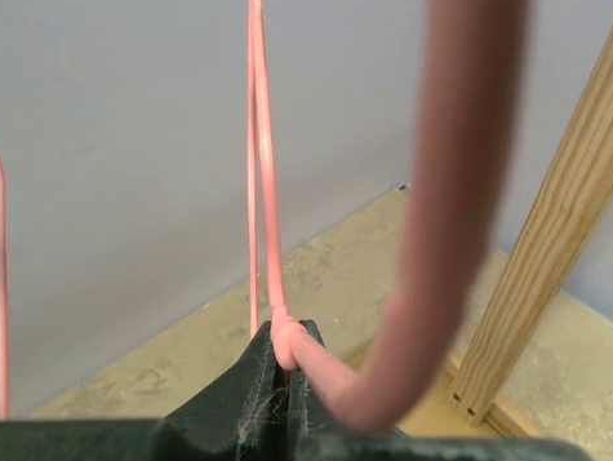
Relative to the camera, the surface at (400, 91) sits at a depth of 774 mm.
From the surface at (156, 385) to the surface at (590, 344) it is 581 mm.
The distance from the surface at (189, 89) to the surface at (111, 340) is 330 mm.
The front-to-back separation from the surface at (189, 89) back to the surface at (278, 180) is 165 mm.
In camera coordinates, the surface at (195, 364) has a depth of 648 mm.
The distance between the lens and the surface at (590, 344) is 671 mm.
The surface at (111, 340) sits 636 mm from the camera.
